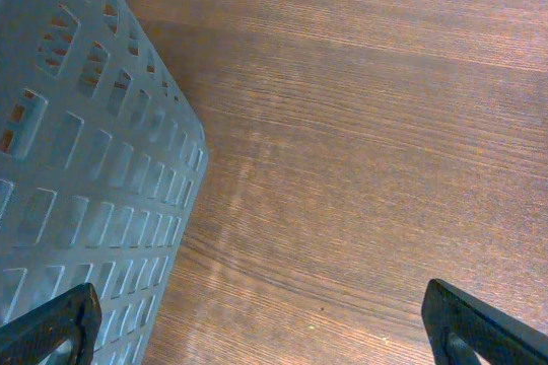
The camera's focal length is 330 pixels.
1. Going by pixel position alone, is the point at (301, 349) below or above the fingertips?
In the photo, the point at (301, 349) is below the fingertips.
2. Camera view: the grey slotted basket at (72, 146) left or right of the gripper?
Hmm, left.
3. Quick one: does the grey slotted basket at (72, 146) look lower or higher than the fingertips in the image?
The grey slotted basket at (72, 146) is higher in the image.
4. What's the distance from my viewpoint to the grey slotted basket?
Looks like 15.7 centimeters.
